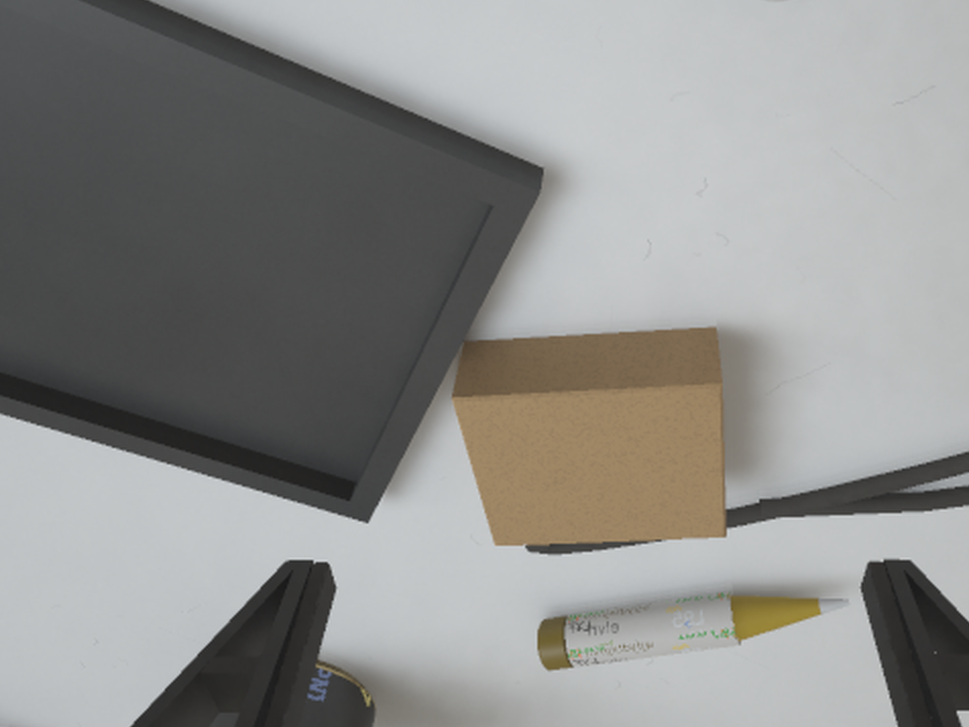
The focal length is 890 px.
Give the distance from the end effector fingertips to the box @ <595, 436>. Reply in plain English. Distance from the fingertips to the box @ <595, 436>: 11.2 cm.
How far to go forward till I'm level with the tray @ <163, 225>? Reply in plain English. Projected onto the approach axis, the distance from the fingertips to the tray comes to 11.0 cm.
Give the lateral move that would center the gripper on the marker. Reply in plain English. Compared with the fingertips, the marker sits off to the side by 2.3 cm to the right.
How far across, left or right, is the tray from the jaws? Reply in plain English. I need to move sideways to line up with the tray, and the move is 10.4 cm to the left.
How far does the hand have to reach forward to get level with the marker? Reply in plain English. In the pointing direction, the distance still to close between the jaws and the marker is 10.1 cm.
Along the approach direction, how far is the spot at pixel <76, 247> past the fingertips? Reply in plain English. For the fingertips to be even with the spot at pixel <76, 247>, the arm must advance 11.1 cm.
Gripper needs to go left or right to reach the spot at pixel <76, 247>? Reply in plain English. The spot at pixel <76, 247> lies to the gripper's left.
